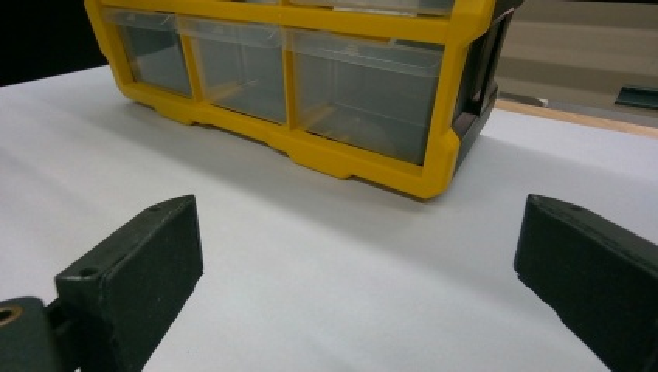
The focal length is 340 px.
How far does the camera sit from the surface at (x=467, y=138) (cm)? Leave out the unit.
24.7
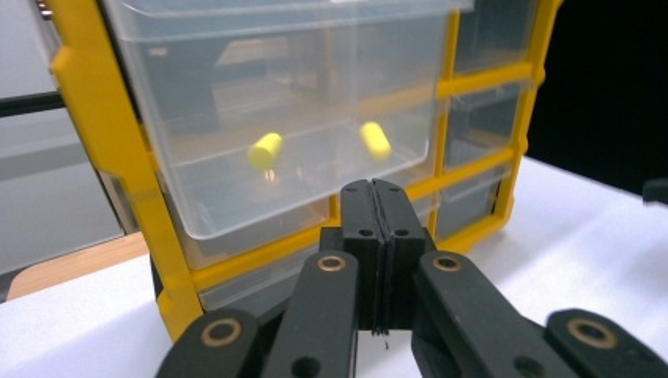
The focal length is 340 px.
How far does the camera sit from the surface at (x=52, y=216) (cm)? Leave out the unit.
123.3
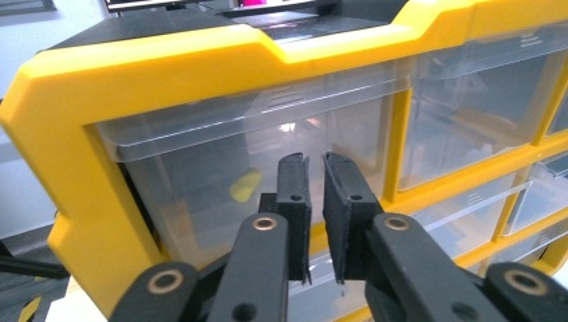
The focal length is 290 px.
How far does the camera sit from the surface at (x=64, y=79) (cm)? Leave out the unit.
7.2
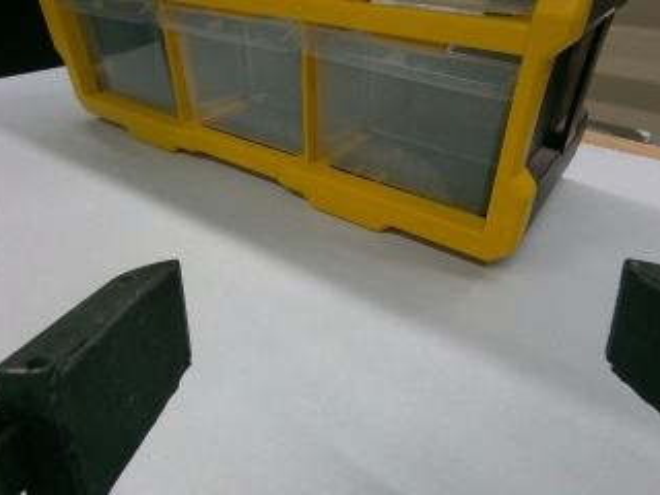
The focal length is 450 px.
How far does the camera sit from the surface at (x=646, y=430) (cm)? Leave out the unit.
15.6
